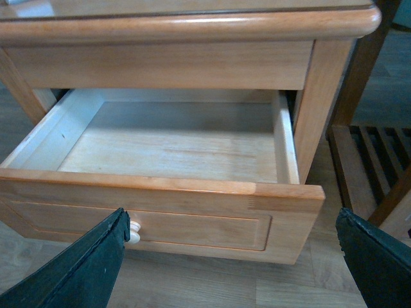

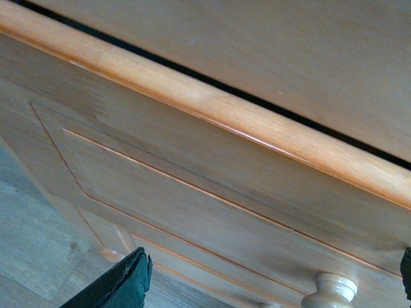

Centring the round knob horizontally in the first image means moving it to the right.
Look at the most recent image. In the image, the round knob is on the right.
